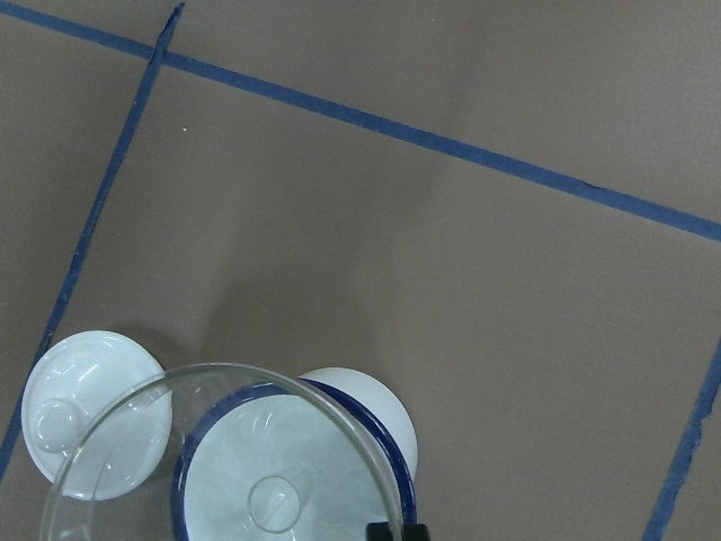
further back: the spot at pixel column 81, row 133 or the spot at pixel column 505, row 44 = spot at pixel column 81, row 133
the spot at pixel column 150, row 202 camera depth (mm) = 356
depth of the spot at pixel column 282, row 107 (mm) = 343
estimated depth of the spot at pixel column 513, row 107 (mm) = 316
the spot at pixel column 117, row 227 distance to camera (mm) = 359
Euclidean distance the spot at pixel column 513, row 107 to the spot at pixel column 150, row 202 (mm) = 244
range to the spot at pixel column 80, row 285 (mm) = 362
